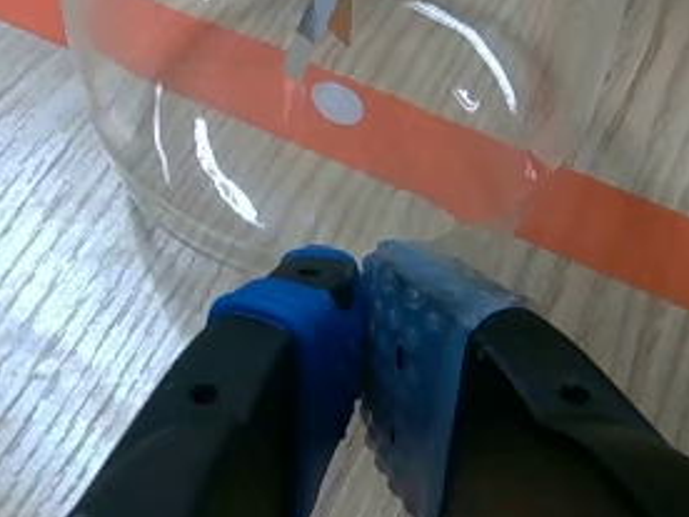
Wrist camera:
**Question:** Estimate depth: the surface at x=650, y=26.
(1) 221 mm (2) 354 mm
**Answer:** (1) 221 mm

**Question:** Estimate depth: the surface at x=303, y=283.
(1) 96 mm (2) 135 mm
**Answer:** (2) 135 mm

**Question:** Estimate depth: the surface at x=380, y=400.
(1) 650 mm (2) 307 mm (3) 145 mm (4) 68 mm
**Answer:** (3) 145 mm

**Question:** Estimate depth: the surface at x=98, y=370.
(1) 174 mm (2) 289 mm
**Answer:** (1) 174 mm

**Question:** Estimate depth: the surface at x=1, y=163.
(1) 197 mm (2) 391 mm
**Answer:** (1) 197 mm

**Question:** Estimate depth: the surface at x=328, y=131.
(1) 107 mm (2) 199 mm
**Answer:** (2) 199 mm

